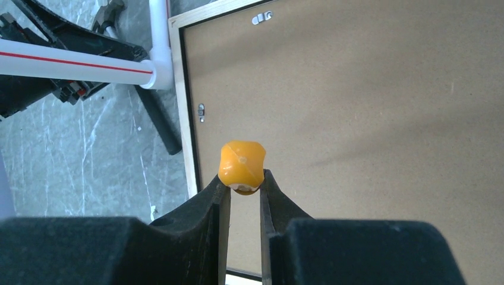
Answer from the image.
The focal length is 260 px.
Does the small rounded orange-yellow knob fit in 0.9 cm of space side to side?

no

